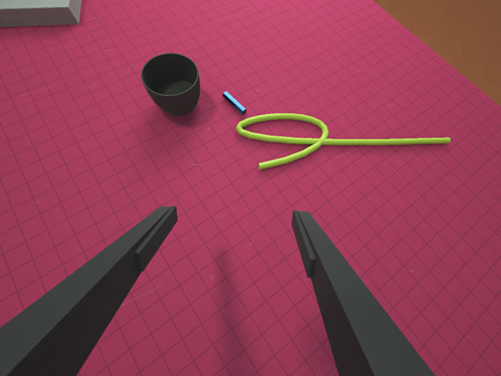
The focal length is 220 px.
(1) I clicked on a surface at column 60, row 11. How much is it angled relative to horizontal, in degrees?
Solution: About 89 degrees.
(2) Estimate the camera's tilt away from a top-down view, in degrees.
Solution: About 20 degrees.
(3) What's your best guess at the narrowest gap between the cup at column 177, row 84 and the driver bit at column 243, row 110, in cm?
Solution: About 2.5 centimetres.
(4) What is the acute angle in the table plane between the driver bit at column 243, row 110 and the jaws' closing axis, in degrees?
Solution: About 44 degrees.
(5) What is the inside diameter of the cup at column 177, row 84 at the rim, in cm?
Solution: About 4.9 centimetres.
